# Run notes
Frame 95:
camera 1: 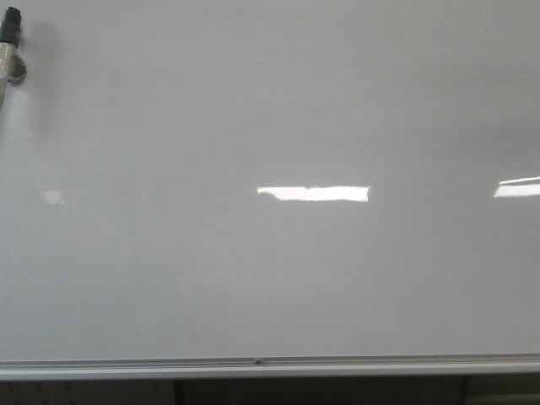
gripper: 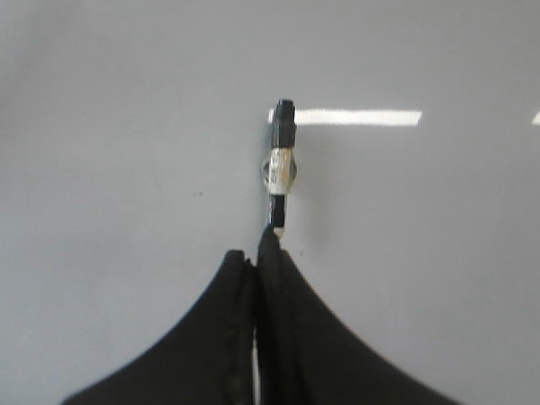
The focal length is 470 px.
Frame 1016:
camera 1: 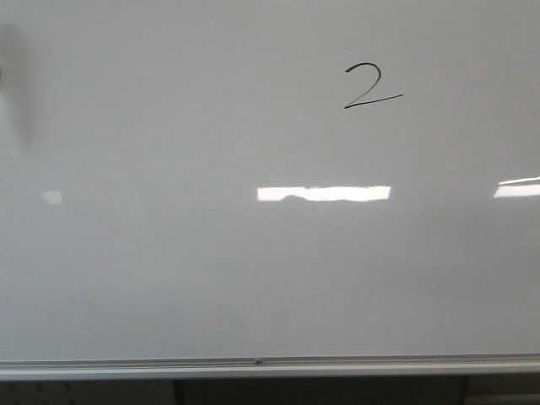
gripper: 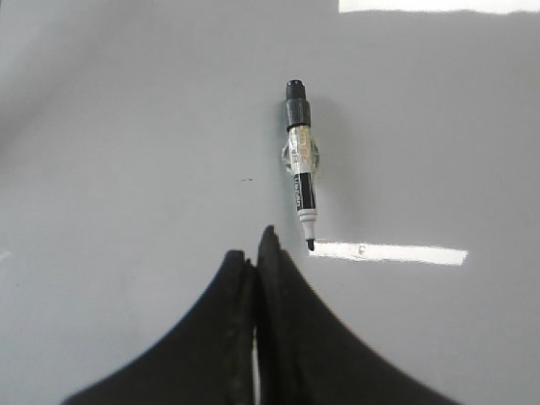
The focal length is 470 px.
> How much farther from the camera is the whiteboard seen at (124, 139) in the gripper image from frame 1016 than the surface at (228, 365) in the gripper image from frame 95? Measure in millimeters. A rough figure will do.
324
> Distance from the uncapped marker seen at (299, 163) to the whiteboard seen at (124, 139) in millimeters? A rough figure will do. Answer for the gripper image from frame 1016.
150
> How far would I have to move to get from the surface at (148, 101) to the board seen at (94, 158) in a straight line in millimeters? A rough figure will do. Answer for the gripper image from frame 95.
67
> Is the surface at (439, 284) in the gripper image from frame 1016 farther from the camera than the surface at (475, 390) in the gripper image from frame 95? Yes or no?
no
